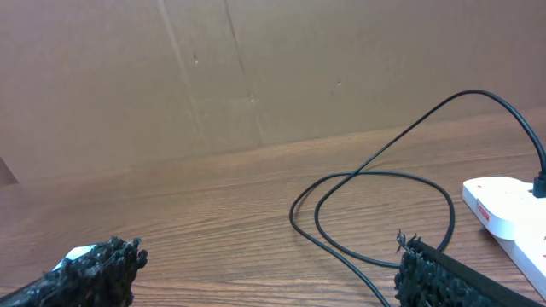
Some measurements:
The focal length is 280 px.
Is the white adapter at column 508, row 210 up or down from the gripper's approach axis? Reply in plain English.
For pointing at the white adapter at column 508, row 210, the required vertical shift in the end effector's frame is down.
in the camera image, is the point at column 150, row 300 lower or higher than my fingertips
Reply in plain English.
The point at column 150, row 300 is lower in the camera image.
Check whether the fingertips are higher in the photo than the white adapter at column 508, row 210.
No.
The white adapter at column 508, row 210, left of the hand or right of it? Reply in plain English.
The white adapter at column 508, row 210 lies to the gripper's right.
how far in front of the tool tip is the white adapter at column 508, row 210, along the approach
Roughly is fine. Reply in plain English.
Only counting the approach direction, the white adapter at column 508, row 210 is forward of the fingertip plane by 16 cm.
